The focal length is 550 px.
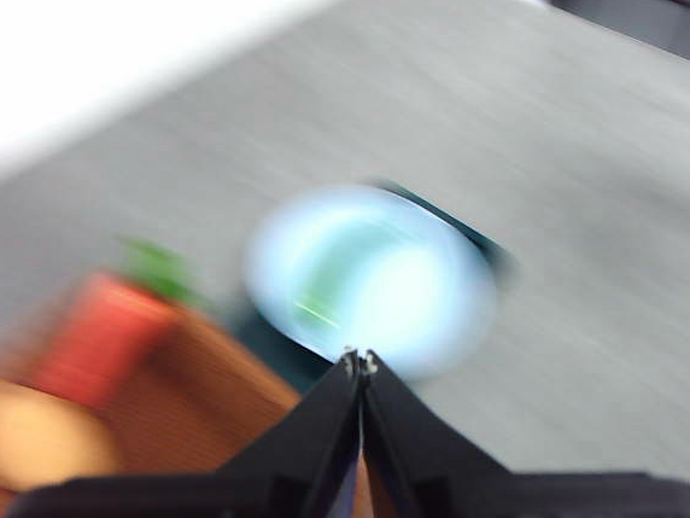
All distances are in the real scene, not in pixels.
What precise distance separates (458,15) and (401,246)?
0.510 m

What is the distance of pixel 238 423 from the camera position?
44.7 cm

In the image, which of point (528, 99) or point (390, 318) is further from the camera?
point (528, 99)

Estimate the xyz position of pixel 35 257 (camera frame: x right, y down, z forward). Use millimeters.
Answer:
(-323, -1, 585)

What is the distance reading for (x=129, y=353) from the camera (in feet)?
1.494

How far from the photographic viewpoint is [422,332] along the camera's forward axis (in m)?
0.507

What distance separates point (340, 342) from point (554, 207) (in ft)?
0.978

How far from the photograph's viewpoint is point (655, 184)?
24.95 inches

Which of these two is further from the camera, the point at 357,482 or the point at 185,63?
the point at 185,63

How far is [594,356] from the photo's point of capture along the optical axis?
490mm

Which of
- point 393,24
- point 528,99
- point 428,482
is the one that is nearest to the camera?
point 428,482

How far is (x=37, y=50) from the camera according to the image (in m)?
0.618

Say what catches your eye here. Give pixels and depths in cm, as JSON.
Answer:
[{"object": "plate", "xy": [436, 307], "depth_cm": 52.5}]

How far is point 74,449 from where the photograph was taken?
0.387m

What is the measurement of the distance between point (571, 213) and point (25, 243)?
59.4cm

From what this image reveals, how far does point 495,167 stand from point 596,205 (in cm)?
12.3

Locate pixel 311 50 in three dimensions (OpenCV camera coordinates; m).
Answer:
(-0.049, -0.313, 0.824)

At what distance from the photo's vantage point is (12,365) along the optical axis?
0.440 meters
